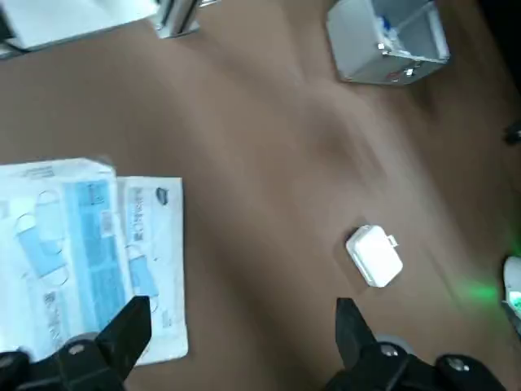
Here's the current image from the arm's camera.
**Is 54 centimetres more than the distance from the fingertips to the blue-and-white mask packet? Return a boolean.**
True

